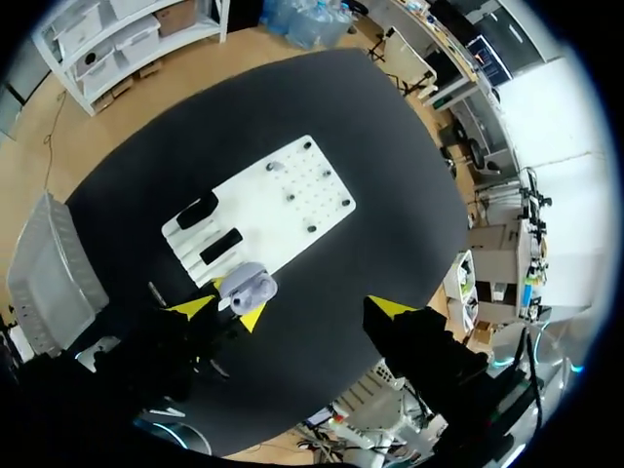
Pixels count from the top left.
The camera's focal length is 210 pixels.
What depth would a depth sensor at the camera report for the spot at pixel x=421, y=184?
17.2 inches
From the camera's point of view, how much farther is the spot at pixel x=341, y=313 than the spot at pixel x=173, y=287?
3.3 inches
Does the spot at pixel x=445, y=261 or the spot at pixel x=320, y=235 sit farther from the camera?
The spot at pixel x=445, y=261
